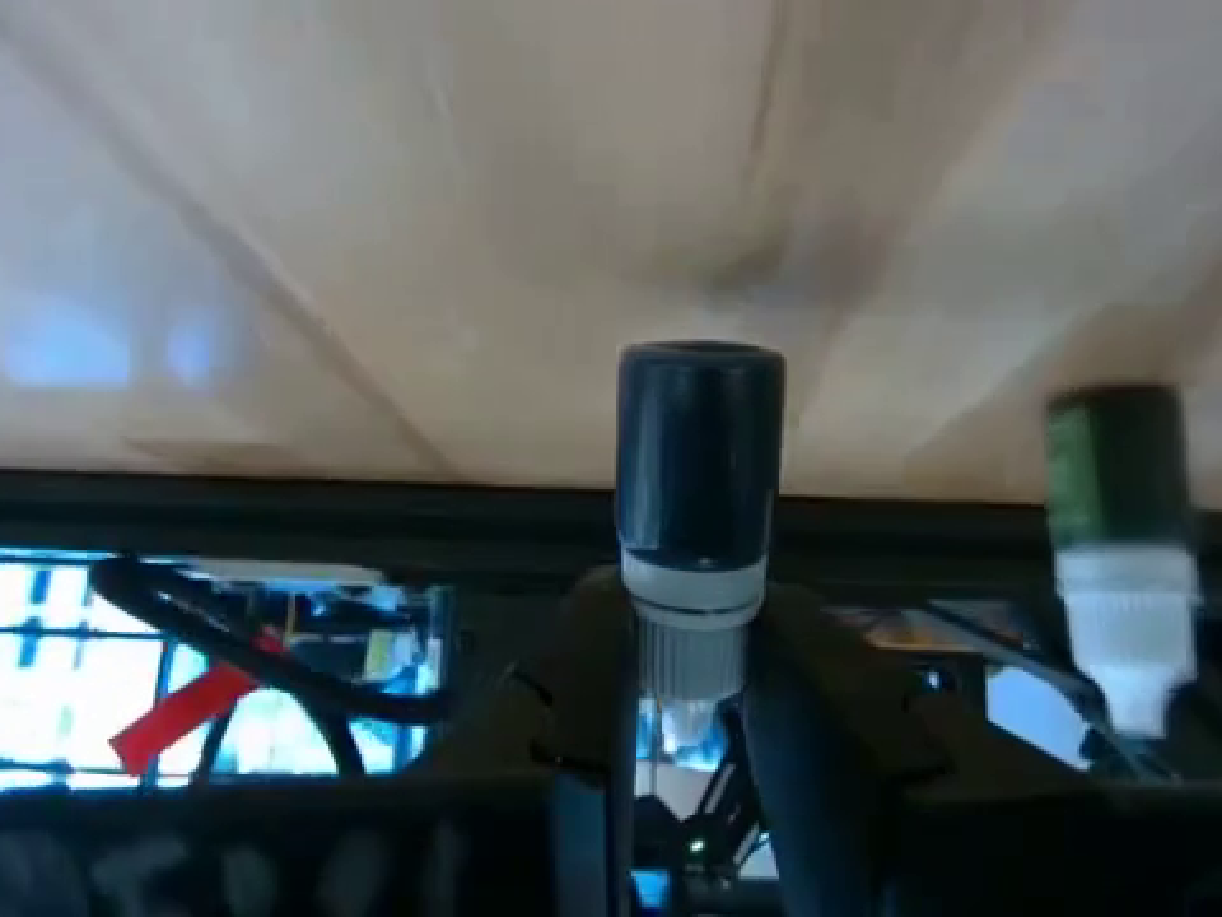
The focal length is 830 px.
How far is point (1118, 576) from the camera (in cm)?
11.7
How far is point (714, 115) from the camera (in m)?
0.066
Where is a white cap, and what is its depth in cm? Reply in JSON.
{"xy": [1129, 584], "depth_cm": 11.6}
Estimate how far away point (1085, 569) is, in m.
0.120
